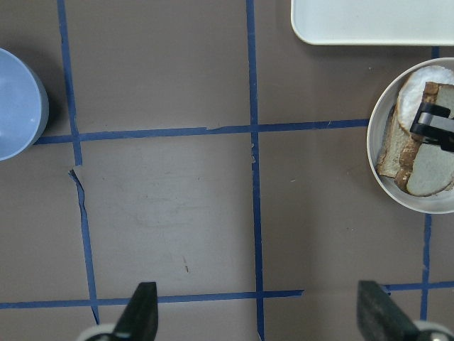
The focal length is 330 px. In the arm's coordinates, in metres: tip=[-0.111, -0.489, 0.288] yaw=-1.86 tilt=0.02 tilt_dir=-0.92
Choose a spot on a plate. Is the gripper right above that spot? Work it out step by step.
Plate: at (376, 141)
Going straight down, the gripper lands at: (237, 192)
Offset right in the picture: about 0.184 m
Offset up in the picture: about 0.066 m
Picture right, in the arm's axes = (cos(yaw), sin(yaw)) = (cos(-1.86), sin(-1.86)) = (-0.285, -0.958)
Picture up, in the arm's axes = (-sin(yaw), cos(yaw)) = (0.958, -0.285)
Move = offset right * picture right + offset up * picture up = 0.184 * (-0.285, -0.958) + 0.066 * (0.958, -0.285) = (0.011, -0.195) m
Target = tip + move = (-0.111, -0.489) + (0.011, -0.195) = (-0.100, -0.684) m
Distance to move = sqrt(0.011^2 + (-0.195)^2) = 0.195 m
Lined up (within 0.02 m)? 0.195 >= 0.02, so no
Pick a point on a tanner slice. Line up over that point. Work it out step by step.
Tanner slice: at (391, 149)
Going straight down, the gripper lands at: (237, 192)
Offset right in the picture: about 0.197 m
Offset up in the picture: about 0.056 m
Picture right, in the arm's axes = (cos(yaw), sin(yaw)) = (cos(-1.86), sin(-1.86)) = (-0.285, -0.958)
Picture up, in the arm's axes = (-sin(yaw), cos(yaw)) = (0.958, -0.285)
Move = offset right * picture right + offset up * picture up = 0.197 * (-0.285, -0.958) + 0.056 * (0.958, -0.285) = (-0.002, -0.205) m
Target = tip + move = (-0.111, -0.489) + (-0.002, -0.205) = (-0.113, -0.694) m
Distance to move = sqrt((-0.002)^2 + (-0.205)^2) = 0.205 m
Lined up before moving (within 0.02 m)? 0.205 >= 0.02, so no
